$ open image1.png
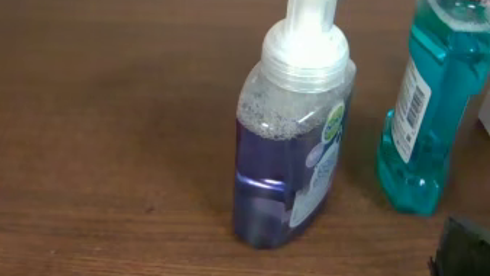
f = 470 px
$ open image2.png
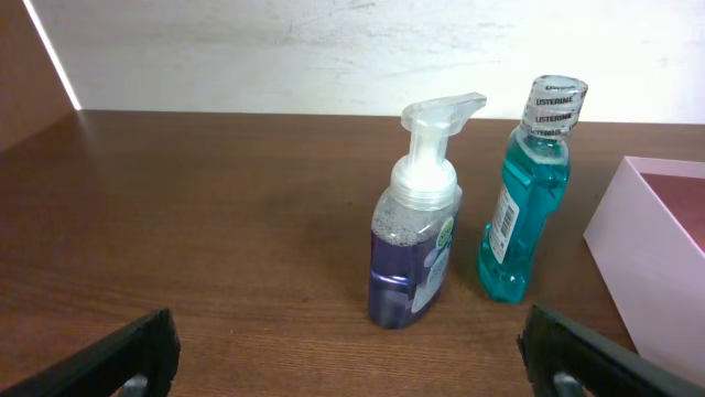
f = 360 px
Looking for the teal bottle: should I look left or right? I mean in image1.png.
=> Right
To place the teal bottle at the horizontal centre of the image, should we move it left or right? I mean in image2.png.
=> Left
